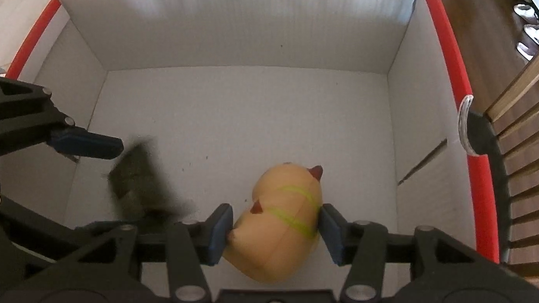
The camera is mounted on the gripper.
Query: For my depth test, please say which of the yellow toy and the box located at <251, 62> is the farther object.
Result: box
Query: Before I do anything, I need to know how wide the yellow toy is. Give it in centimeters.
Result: 3.5
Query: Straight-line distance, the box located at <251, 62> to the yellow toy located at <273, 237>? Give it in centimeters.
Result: 16.2
